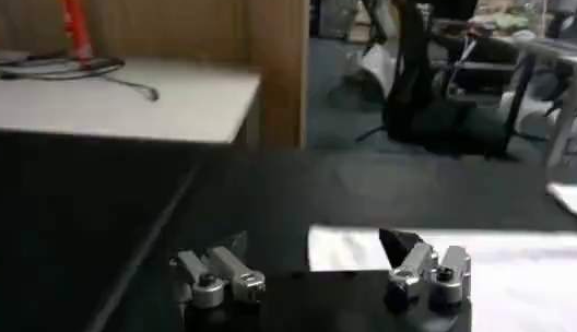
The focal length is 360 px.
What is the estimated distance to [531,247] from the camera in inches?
16.37

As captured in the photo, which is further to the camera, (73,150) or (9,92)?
(9,92)

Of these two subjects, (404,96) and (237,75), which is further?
(404,96)

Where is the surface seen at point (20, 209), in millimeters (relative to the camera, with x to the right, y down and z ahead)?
(-343, 55, 469)

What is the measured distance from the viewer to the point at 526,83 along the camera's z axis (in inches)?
91.10

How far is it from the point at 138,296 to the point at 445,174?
0.456 m

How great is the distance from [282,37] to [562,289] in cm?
92.0

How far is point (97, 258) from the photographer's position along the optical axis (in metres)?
0.397

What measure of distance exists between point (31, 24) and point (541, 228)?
1.697 metres

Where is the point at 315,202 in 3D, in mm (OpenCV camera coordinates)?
(37, 50, 494)

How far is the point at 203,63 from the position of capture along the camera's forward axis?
120.2 centimetres

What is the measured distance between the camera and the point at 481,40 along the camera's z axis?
199.3 cm

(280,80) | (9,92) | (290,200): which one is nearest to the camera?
(290,200)

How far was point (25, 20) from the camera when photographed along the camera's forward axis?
4.441ft

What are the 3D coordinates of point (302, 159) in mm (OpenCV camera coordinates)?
(23, -10, 599)

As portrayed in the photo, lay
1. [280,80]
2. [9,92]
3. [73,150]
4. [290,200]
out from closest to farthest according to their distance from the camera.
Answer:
[290,200]
[73,150]
[9,92]
[280,80]

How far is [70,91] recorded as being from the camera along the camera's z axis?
924 mm

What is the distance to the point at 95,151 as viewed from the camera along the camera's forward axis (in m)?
0.612

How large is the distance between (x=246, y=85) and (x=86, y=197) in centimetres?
58.7

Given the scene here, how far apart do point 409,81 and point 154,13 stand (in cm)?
117.9

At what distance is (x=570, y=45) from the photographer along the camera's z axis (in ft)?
5.424

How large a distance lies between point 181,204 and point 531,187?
50.6cm

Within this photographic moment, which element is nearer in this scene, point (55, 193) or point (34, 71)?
point (55, 193)
